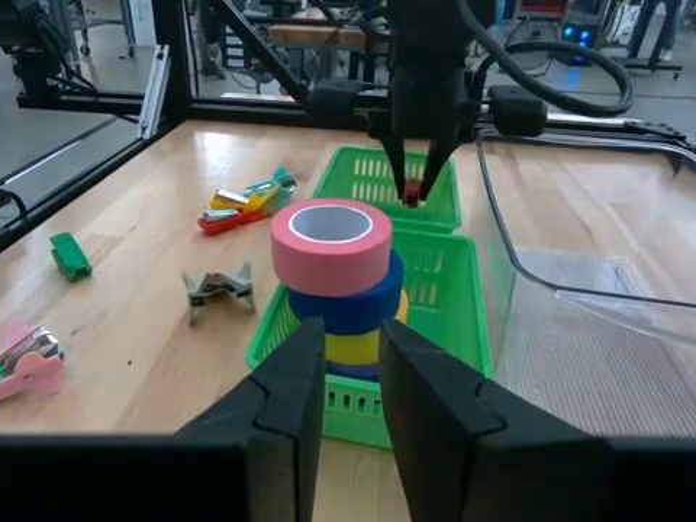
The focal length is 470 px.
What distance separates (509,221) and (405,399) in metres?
0.424

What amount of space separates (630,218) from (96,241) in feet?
1.709

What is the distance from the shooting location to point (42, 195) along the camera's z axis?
0.467 m

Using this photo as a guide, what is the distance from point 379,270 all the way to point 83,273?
10.02 inches

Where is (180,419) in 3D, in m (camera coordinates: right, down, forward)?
(-0.091, 0.086, 0.248)

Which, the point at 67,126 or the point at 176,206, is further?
the point at 67,126

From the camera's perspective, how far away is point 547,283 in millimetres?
372

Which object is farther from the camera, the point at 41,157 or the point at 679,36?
the point at 679,36

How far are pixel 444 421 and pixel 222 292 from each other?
0.978 ft

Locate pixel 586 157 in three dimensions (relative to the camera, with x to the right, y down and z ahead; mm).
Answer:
(321, -140, 658)

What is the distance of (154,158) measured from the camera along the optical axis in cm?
57.3

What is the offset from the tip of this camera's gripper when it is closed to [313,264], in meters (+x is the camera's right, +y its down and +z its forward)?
(-0.018, -0.017, 0.106)

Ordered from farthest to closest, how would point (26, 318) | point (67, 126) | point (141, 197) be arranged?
point (67, 126) > point (141, 197) > point (26, 318)

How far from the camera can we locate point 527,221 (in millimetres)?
481

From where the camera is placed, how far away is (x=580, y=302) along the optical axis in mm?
362

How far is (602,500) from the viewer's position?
4.0 centimetres

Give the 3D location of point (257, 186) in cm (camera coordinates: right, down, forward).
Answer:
(-9.5, -7.8, 48.3)

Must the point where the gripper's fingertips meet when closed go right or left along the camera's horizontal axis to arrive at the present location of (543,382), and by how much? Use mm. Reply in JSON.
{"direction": "right", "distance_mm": 116}

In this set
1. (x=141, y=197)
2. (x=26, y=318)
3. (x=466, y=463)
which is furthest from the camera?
(x=141, y=197)

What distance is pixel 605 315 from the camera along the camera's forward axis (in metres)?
0.354

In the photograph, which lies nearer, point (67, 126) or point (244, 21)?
point (244, 21)

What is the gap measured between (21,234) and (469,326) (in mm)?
393

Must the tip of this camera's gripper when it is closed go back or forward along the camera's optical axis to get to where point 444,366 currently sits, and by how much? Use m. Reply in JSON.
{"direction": "back", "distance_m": 0.029}

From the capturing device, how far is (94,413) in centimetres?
24.5

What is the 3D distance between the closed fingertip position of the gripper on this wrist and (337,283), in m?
0.110

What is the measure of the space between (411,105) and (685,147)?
1.752 feet

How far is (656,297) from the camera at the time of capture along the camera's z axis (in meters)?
0.382
